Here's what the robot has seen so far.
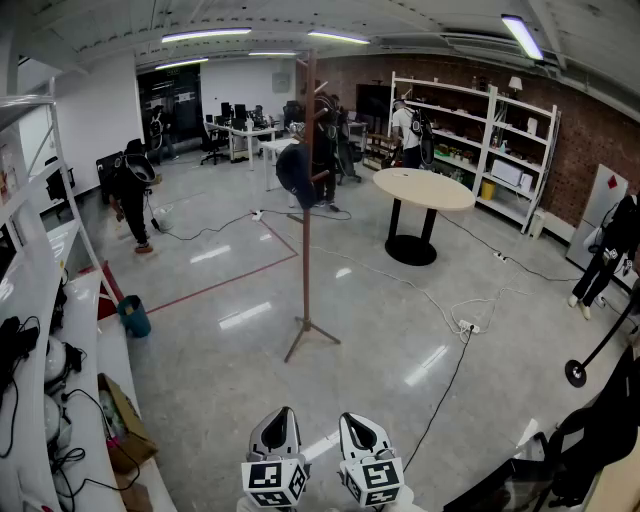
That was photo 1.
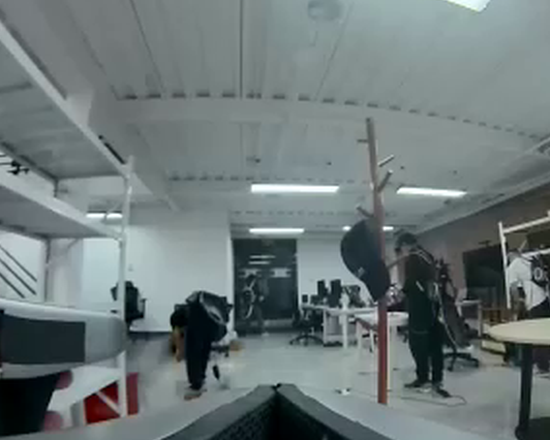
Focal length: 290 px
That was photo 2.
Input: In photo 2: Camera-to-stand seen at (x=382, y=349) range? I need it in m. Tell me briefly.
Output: The camera is 0.86 m from the stand seen at (x=382, y=349).
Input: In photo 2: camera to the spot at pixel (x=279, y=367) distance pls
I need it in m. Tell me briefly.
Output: The depth is 3.63 m.
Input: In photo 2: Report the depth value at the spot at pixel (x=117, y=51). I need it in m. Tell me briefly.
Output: Its depth is about 1.93 m.
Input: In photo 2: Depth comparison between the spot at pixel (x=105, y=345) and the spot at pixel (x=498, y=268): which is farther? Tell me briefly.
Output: That's the spot at pixel (x=498, y=268).
